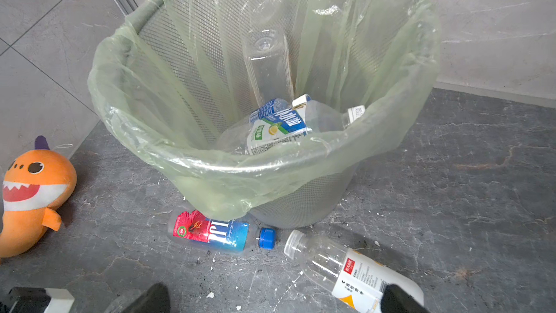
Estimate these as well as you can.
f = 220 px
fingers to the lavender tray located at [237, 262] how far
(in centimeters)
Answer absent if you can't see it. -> absent
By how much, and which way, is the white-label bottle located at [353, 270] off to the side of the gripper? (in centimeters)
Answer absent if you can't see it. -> 9.8 right
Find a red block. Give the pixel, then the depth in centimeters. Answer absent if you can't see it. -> absent
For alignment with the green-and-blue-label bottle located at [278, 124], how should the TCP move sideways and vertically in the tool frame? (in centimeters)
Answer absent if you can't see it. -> 0.3 left and 2.0 up
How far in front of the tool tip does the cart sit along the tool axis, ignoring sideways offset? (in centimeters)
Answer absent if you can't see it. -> absent
